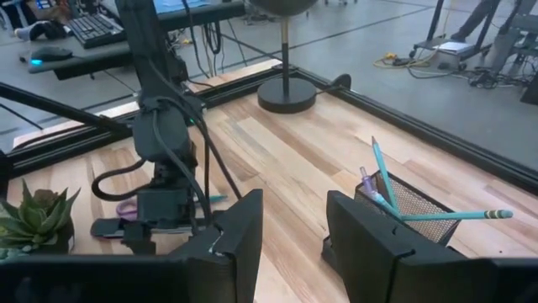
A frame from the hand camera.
After a vertical cut through the gripper's center, which piece, right or left, should I keep to hold on to the teal pen seen at (499, 214)?
right

Looking through the wrist camera, on which side of the gripper would you find the teal pen seen at (499, 214): right or left?
right

